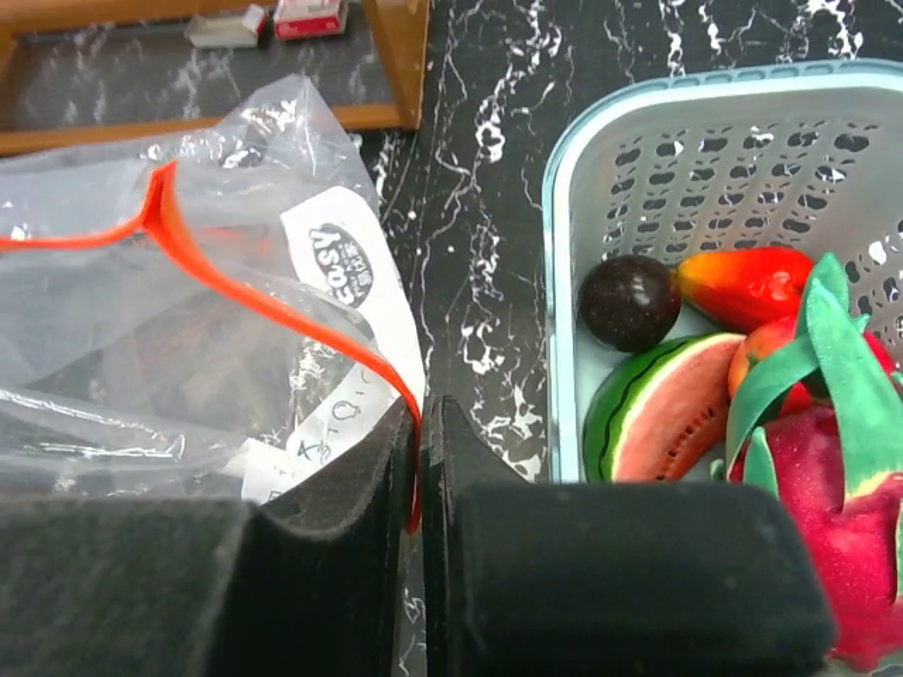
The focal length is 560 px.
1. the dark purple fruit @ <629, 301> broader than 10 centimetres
no
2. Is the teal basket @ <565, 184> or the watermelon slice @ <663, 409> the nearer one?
teal basket
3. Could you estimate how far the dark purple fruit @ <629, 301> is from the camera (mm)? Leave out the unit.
349
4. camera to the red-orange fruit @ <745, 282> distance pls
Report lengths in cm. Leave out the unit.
34.1
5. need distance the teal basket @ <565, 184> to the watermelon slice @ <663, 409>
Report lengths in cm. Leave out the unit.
15.2
